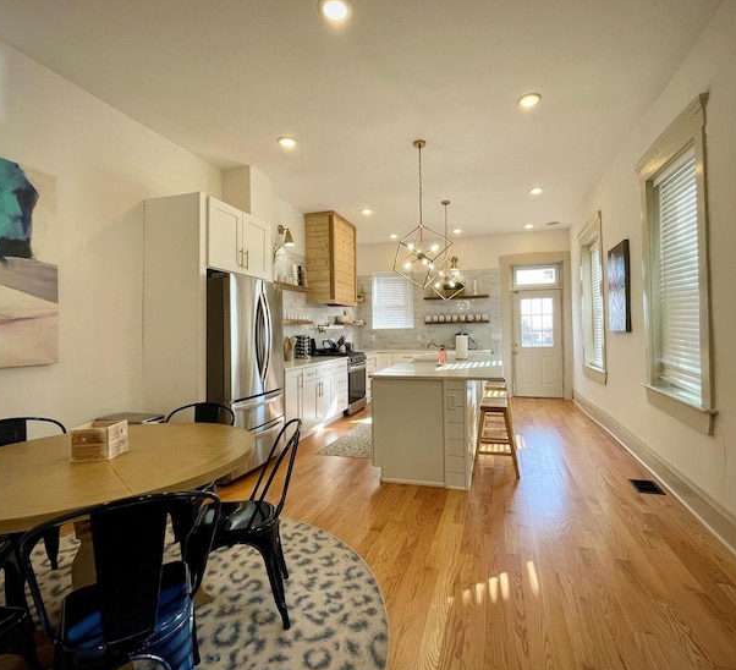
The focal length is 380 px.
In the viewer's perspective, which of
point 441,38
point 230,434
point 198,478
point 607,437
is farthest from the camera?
point 607,437

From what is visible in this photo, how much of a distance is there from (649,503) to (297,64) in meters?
3.75

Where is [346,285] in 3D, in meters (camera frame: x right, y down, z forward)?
(-0.33, -0.77, 5.97)

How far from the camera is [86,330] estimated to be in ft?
9.21

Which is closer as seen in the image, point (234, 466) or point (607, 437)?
point (234, 466)

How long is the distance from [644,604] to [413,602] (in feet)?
3.30

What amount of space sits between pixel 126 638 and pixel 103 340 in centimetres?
242

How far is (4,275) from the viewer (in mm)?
2287

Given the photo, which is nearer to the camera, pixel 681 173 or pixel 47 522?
pixel 47 522

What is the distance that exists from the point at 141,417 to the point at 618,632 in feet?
9.90

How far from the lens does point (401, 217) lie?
19.2 feet

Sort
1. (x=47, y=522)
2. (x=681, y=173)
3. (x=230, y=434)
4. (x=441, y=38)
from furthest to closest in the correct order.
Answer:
1. (x=681, y=173)
2. (x=441, y=38)
3. (x=230, y=434)
4. (x=47, y=522)

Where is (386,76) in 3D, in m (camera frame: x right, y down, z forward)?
(0.13, -1.74, 2.58)

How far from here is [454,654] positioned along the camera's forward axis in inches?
57.1

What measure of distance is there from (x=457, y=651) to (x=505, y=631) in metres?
0.23

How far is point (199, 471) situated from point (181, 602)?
0.38m

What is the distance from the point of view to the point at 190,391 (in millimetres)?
3132

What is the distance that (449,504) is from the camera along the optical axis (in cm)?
270

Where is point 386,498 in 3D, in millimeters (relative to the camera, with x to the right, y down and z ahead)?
(141, 1201, 2840)

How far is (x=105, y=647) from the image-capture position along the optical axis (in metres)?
1.06

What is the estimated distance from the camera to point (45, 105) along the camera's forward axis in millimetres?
2540

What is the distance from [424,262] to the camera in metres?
3.56

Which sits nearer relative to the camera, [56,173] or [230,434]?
[230,434]
